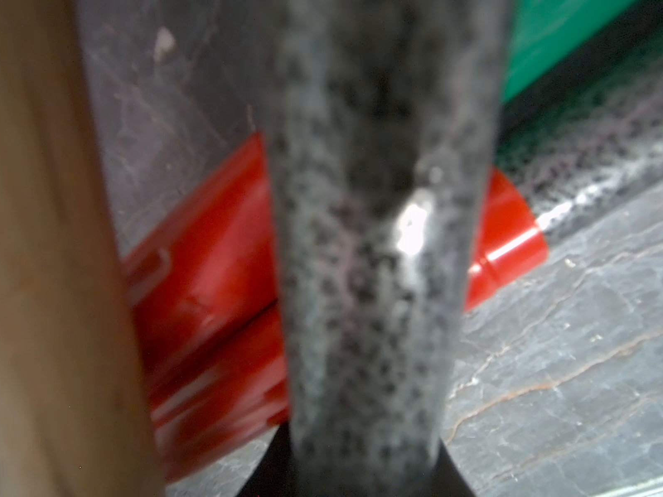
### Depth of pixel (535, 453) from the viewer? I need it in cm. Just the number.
11.0

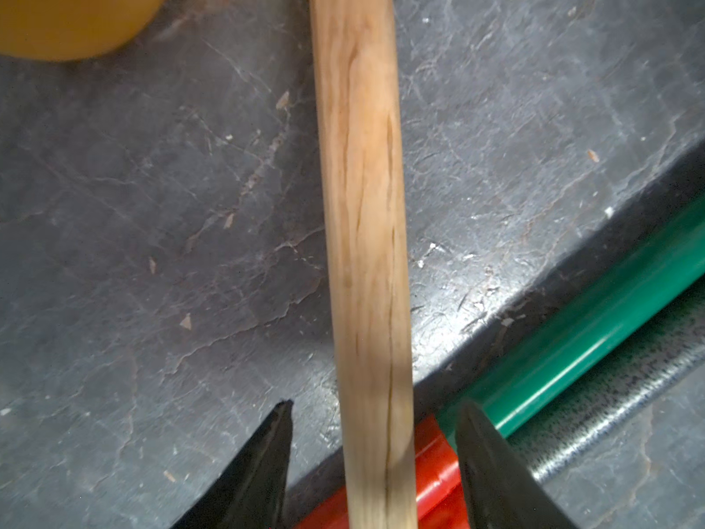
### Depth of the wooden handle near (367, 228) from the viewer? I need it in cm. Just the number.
8.5

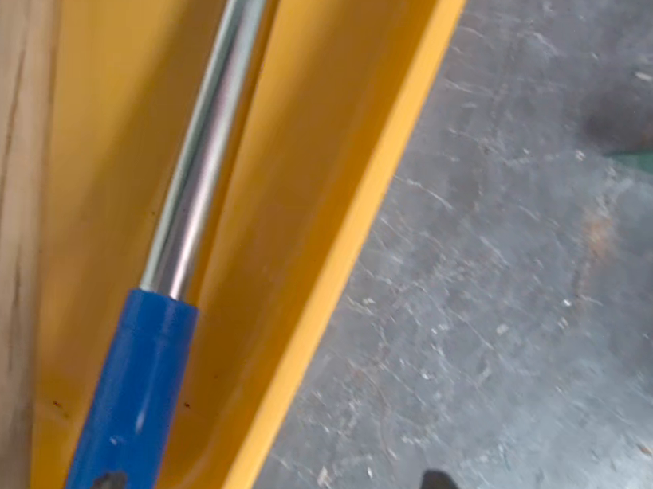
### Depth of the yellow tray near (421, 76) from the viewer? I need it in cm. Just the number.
16.9

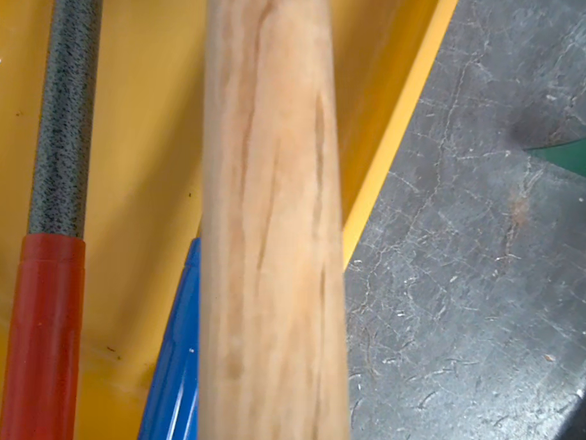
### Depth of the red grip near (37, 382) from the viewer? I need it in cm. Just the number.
15.4

